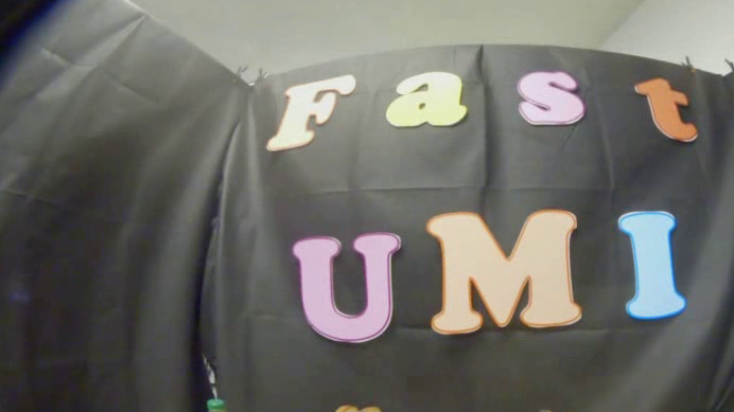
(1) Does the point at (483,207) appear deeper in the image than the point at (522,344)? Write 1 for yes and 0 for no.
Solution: 1
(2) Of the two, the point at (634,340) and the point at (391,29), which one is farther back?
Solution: The more distant is the point at (391,29).
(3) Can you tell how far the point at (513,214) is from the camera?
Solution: I'd say 30.2 inches.
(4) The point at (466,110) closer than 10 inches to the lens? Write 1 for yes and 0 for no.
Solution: 0
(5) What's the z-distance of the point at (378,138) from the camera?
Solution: It's about 38.4 inches away.
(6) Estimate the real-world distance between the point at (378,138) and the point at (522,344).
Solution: About 28.5 inches.
